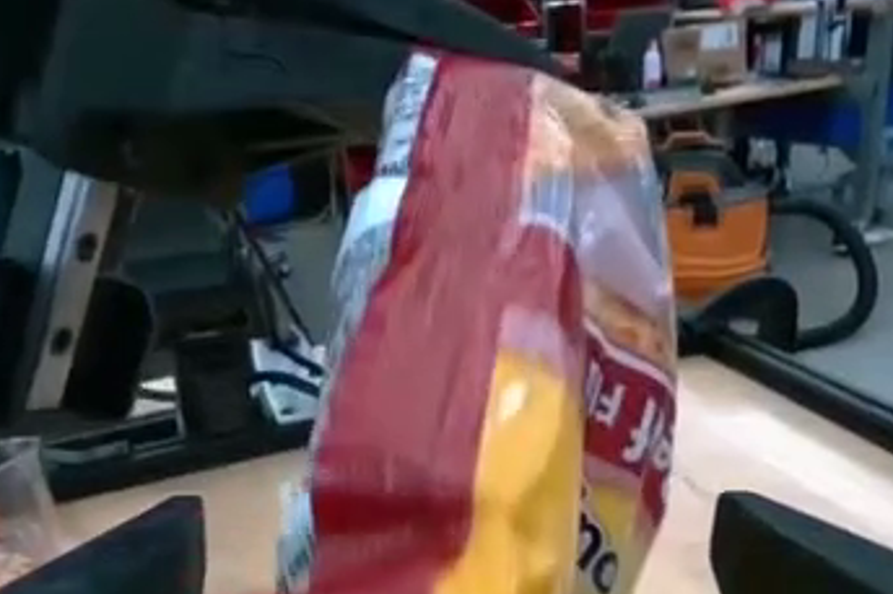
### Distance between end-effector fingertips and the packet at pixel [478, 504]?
Estimated at 3.2 cm.

